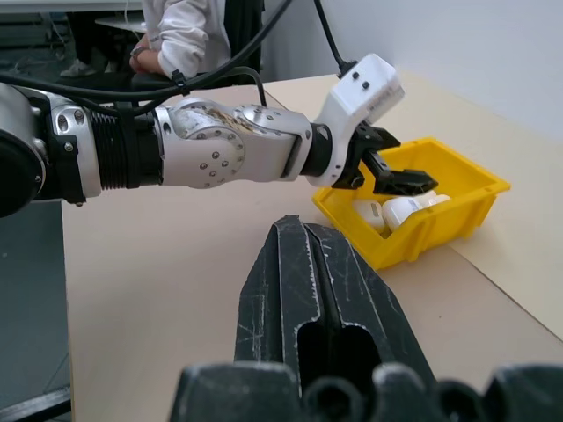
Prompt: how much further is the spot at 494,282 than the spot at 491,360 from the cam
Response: Approx. 0.069 metres

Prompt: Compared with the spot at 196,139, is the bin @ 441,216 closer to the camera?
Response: No

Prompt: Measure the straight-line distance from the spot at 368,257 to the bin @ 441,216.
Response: Approx. 0.083 metres

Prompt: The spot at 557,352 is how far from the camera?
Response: Approx. 0.319 metres

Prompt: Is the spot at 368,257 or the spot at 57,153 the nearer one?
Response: The spot at 57,153

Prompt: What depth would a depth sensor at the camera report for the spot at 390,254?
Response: Approx. 0.346 metres

